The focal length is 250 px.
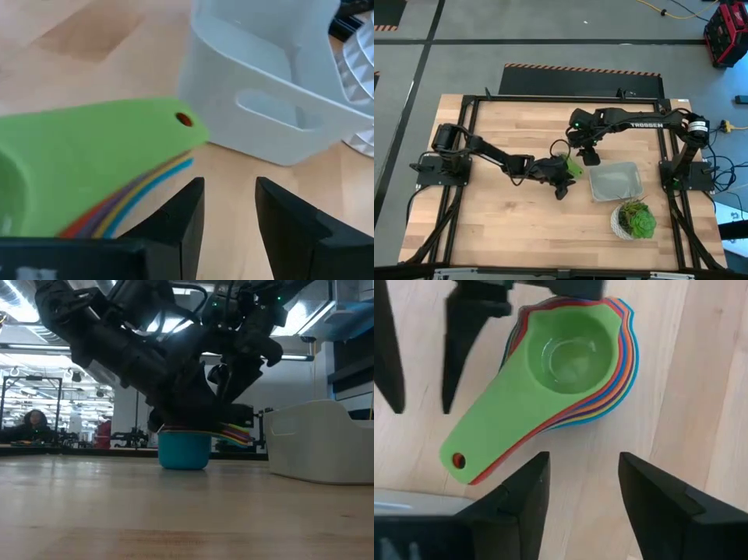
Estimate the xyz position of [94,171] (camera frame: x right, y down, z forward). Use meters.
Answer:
(-0.030, 0.010, 0.084)

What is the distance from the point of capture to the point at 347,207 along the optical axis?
20.8 cm

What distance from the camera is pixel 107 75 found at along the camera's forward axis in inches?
8.04

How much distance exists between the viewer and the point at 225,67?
0.132 m

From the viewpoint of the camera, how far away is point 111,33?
0.232 meters

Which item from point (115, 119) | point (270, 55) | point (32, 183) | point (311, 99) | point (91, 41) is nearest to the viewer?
point (32, 183)

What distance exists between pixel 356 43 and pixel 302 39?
64 millimetres

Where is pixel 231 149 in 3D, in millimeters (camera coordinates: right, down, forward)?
(37, 8, 203)

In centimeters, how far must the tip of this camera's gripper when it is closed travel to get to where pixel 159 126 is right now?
4.0

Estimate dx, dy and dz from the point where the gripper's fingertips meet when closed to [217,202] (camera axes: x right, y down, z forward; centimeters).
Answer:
(0.3, 2.3, 6.5)

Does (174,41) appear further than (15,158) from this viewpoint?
Yes

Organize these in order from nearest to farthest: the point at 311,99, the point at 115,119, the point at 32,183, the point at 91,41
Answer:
1. the point at 32,183
2. the point at 115,119
3. the point at 311,99
4. the point at 91,41

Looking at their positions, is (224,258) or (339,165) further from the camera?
(339,165)

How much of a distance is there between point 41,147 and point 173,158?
4.7 cm

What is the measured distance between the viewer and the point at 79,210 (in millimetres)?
76

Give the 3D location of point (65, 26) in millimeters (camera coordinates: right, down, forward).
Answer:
(-101, -95, 218)

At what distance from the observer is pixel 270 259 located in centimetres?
8.5

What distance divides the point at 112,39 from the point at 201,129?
5.95 inches

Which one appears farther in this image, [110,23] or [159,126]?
[110,23]

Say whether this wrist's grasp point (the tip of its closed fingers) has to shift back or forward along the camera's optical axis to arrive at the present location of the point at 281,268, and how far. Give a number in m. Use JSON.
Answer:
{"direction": "back", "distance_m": 0.033}

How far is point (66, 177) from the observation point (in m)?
0.080

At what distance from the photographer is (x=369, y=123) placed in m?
0.146

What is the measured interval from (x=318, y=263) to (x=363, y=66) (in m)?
0.229

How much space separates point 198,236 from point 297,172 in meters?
0.160

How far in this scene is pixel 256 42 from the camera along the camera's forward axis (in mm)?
298

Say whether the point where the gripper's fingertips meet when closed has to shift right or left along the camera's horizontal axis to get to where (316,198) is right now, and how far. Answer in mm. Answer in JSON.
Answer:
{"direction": "right", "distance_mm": 91}
